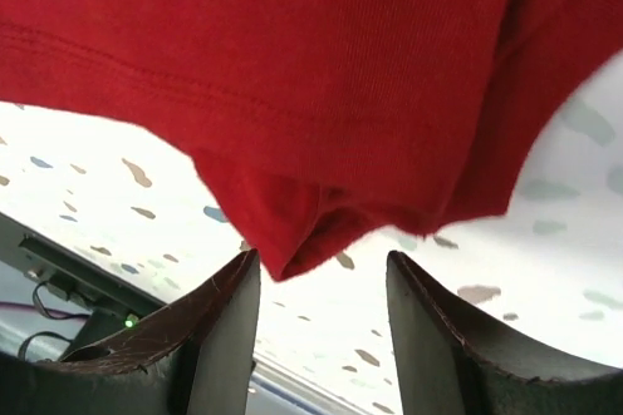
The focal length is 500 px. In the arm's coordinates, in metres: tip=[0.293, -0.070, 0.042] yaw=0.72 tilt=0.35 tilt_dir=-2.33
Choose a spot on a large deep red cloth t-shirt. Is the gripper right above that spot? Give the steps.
Large deep red cloth t-shirt: pixel (357, 60)
Where the gripper would land: (335, 231)
Gap right in the image ≈ 0.004 m
Gap up in the image ≈ 0.065 m
Image right, in the arm's axes = (cos(yaw), sin(yaw)) = (cos(0.72), sin(0.72)) = (0.752, 0.659)
Image up, in the arm's axes = (-sin(yaw), cos(yaw)) = (-0.659, 0.752)
Move = gap right × image right + gap up × image up = 0.004 × (0.752, 0.659) + 0.065 × (-0.659, 0.752) = (-0.040, 0.052) m
Target = tip + move = (0.293, -0.070) + (-0.040, 0.052) = (0.253, -0.018) m
Distance to move = √((-0.040)² + 0.052²) = 0.066 m
Lined up (within 0.02 m)? 0.066 ≥ 0.02, so no
